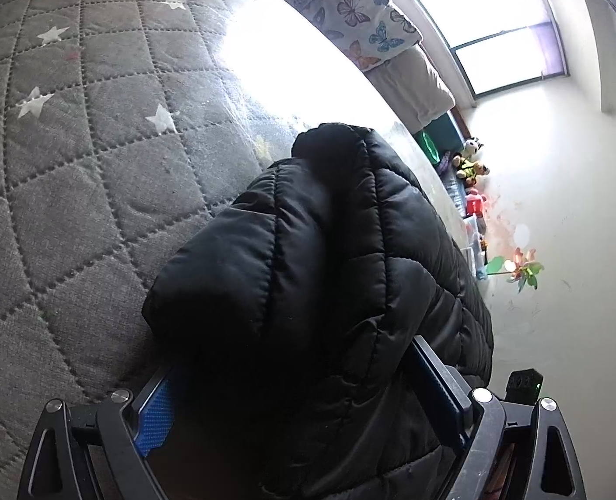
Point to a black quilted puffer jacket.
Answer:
[323,244]

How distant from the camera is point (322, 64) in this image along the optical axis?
0.381 meters

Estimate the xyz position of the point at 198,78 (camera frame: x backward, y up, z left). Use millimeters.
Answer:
(-201, 167, 104)

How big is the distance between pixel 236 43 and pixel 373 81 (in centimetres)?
163.3

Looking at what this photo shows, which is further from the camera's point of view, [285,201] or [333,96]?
[333,96]

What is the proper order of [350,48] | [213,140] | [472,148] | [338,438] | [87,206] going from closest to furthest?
[338,438] < [87,206] < [213,140] < [350,48] < [472,148]

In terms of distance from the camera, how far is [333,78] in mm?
394

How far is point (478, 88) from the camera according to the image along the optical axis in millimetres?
2169

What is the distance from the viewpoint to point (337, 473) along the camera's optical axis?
3.23 inches

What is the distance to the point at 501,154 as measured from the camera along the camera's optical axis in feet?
6.359

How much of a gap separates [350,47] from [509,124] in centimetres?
191.4

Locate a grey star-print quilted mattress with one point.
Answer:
[60, 156]

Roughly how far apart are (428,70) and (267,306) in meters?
2.038

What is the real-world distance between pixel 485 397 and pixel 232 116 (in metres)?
0.274

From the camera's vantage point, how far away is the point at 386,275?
108 mm

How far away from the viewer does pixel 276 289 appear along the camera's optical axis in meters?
0.112

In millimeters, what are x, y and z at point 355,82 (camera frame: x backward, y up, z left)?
(-455, 339, -97)

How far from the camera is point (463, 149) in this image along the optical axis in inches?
82.35

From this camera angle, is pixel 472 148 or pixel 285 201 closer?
pixel 285 201
